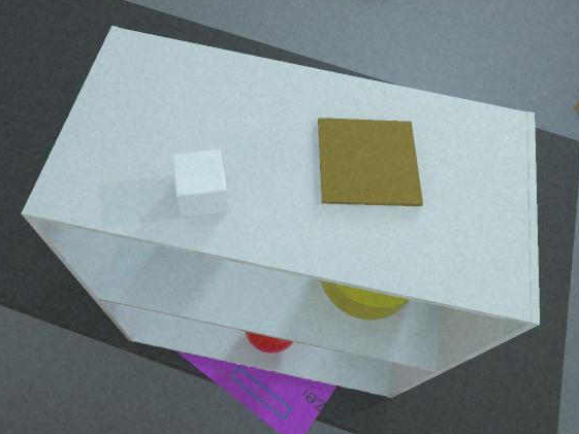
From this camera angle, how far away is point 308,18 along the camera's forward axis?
6.467ft

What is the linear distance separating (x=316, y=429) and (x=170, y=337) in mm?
717

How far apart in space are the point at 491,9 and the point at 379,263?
2029 millimetres

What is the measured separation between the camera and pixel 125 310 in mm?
683

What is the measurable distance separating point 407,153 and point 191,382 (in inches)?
43.13

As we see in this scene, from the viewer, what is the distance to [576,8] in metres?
2.119

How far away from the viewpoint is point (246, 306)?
22.78 inches

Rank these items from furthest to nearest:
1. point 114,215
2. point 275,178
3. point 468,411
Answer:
point 468,411 → point 275,178 → point 114,215

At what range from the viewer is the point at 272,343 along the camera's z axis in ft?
2.321

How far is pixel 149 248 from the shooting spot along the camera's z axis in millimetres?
599

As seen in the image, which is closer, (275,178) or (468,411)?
(275,178)

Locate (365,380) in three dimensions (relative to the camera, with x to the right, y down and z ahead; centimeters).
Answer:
(11.1, 24.0, 75.5)

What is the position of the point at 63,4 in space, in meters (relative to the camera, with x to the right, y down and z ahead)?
(-0.455, -0.428, 1.041)

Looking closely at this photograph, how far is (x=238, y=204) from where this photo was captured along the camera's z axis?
404 millimetres

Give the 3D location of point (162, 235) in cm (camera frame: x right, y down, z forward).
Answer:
(-9.5, 1.4, 38.7)

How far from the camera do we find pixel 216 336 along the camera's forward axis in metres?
0.765

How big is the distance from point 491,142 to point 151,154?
11.41 inches

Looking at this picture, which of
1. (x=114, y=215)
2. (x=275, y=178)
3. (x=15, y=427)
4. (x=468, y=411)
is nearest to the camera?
(x=114, y=215)

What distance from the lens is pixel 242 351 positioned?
759 millimetres

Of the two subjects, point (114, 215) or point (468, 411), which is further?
point (468, 411)

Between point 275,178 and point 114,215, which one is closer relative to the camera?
point 114,215

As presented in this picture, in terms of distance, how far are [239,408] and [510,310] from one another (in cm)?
107.8

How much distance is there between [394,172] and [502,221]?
0.094 metres
